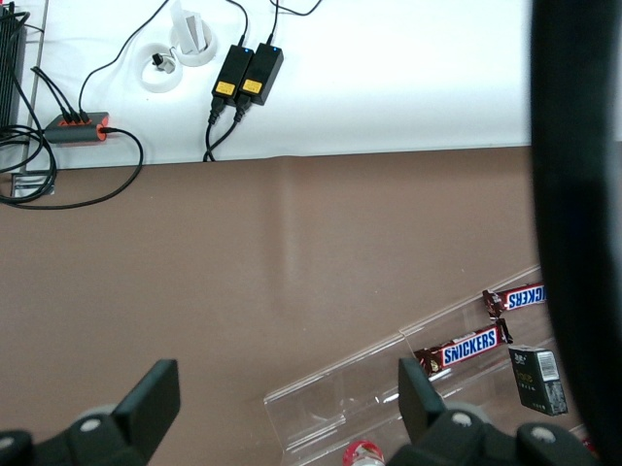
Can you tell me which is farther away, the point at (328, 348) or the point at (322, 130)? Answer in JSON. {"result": "point at (322, 130)"}
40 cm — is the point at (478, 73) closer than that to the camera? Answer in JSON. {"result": false}
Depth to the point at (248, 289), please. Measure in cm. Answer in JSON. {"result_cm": 59.5}
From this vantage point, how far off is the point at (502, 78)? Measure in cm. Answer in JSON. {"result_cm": 69.4}
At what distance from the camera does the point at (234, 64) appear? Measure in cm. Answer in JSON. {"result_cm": 65.7}
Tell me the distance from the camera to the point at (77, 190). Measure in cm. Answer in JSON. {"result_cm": 65.7}
